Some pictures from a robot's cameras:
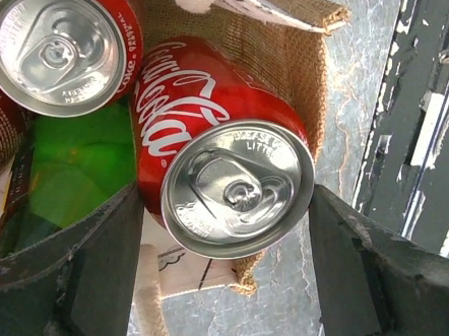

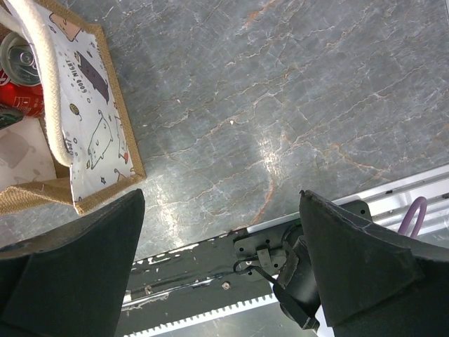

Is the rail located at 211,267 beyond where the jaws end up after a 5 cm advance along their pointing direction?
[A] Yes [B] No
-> [A]
